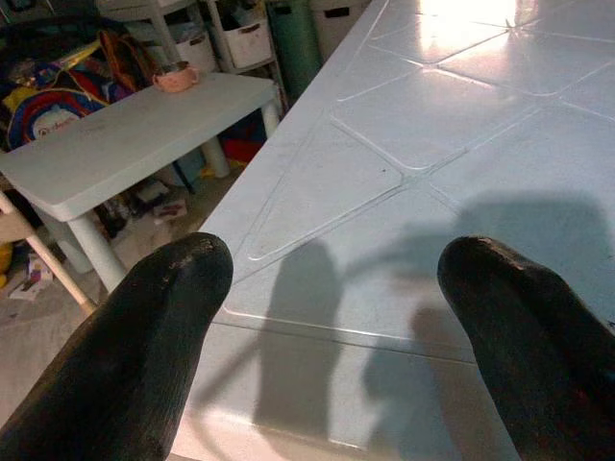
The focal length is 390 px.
Now determine: the pink cup at 176,77 or the tabletop at 383,193, which is farther from the camera?
the pink cup
What depth would a depth sensor at the camera report for the point at 148,374? Round it. Don't use digits.
six centimetres
delta depth the point at 173,69 vs the point at 157,316? Round it. Don't use digits.
one hundred five centimetres
How long would a straight line from the pink cup at 176,77 to the tabletop at 383,193 be? Round it. Don't use digits.
one hundred eight centimetres
What's the distance to the point at 266,199 from the camera position? Round it. Don't use digits.
twenty centimetres
Distance, the point at 157,316 to the point at 173,69? Round it. Don't use digits.
one hundred twenty-one centimetres
What's the as-the-crow-flies distance from the point at 266,199 to the point at 215,225? Round it. Don't use digits.
three centimetres
depth from camera for the point at 540,377
Round it. Don't use digits.
seven centimetres
